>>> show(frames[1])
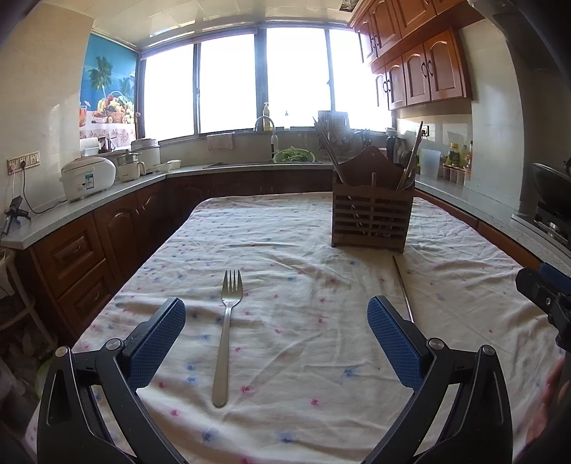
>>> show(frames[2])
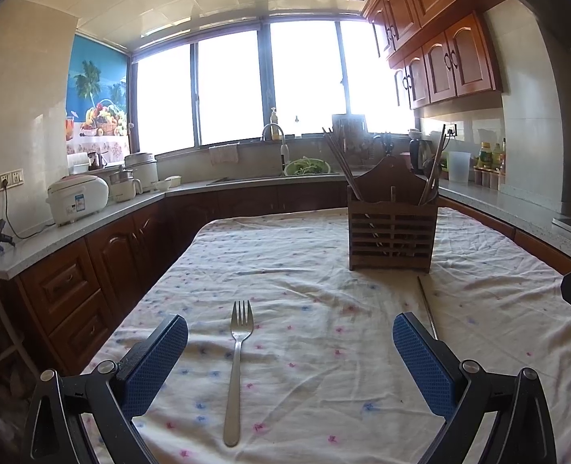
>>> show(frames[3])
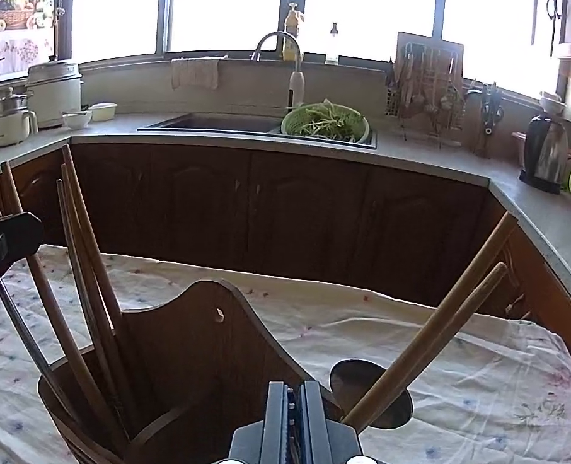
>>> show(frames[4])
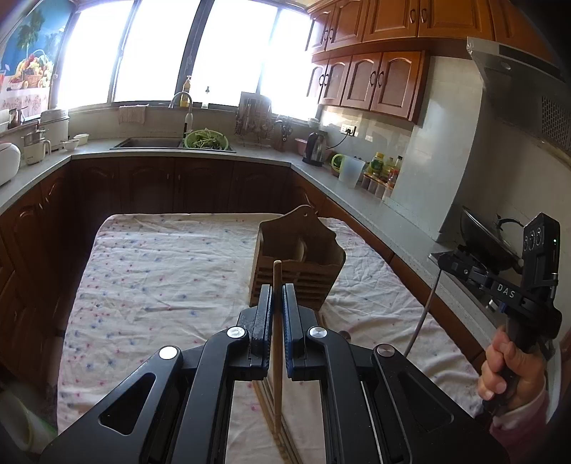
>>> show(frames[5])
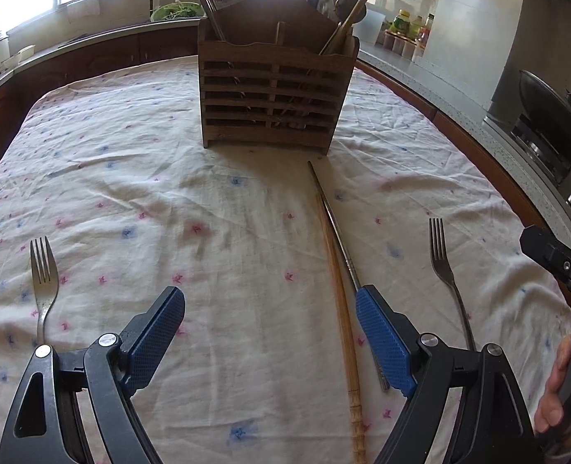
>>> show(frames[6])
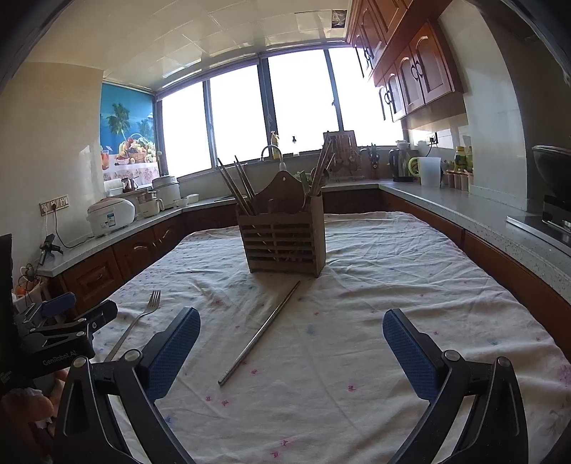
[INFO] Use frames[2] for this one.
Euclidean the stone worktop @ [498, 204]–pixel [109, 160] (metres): 2.5
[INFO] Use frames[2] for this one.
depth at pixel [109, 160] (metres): 1.7
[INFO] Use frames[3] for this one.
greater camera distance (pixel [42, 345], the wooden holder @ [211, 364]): pixel [42, 345]
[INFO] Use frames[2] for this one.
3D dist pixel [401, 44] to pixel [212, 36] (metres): 1.6
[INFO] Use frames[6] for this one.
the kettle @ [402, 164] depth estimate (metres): 1.3
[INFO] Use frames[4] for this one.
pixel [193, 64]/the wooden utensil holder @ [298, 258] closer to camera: wooden utensil holder @ [298, 258]
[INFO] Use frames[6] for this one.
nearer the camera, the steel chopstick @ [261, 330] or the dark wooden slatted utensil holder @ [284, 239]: steel chopstick
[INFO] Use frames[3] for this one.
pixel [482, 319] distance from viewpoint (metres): 0.4
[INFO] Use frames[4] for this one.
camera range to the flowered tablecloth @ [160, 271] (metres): 0.4
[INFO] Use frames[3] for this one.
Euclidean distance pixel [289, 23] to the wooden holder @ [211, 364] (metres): 1.6
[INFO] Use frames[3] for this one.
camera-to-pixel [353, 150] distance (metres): 1.1
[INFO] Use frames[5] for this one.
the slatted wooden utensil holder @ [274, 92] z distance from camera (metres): 0.2
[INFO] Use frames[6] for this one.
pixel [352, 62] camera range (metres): 1.6
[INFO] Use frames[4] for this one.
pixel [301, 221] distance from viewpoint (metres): 0.4
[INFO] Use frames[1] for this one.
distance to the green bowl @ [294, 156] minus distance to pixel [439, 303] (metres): 1.3
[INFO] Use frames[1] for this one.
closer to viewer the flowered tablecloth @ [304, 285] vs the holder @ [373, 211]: flowered tablecloth
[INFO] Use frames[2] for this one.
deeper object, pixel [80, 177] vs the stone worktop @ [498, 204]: pixel [80, 177]
